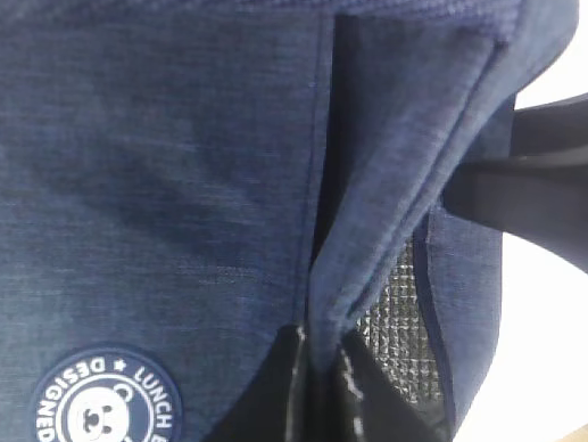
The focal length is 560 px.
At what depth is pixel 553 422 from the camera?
0.453 metres

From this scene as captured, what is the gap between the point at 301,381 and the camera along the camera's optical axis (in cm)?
9.2

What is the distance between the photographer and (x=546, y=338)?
1.441 ft

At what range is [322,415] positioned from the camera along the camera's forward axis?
4.02 inches

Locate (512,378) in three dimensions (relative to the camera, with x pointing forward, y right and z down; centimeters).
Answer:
(43.1, 16.9, 12.2)

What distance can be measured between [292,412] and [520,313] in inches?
15.14

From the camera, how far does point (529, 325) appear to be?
1.413ft

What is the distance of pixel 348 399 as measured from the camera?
88 millimetres

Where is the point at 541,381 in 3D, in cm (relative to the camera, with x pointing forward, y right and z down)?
(44.3, 19.7, 12.7)

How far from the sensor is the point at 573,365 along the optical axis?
45.5 cm

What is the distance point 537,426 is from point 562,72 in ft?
0.903

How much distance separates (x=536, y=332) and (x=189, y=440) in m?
0.354

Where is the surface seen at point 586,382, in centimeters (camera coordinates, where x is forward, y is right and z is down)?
(46.4, 24.3, 13.4)

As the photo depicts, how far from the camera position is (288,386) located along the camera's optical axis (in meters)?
0.090

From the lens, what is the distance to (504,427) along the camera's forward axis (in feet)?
1.421
